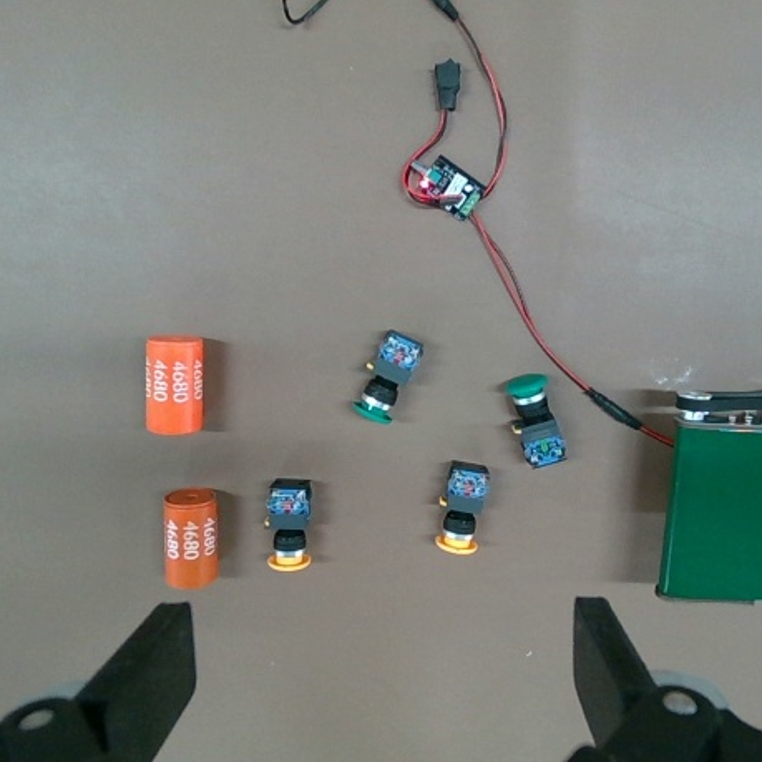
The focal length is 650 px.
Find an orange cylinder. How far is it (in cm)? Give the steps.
Pixel: (188, 505)
Edges: (191, 488), (191, 588)
Size in the image = 588 - 488 = 100 px
True size: about 8.8 cm
Distance = focal length * true size / size in the image = 650 * 8.8 / 100 = 57.2 cm
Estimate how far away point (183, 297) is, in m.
0.574
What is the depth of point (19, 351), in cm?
57.9
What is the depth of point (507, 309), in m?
0.577
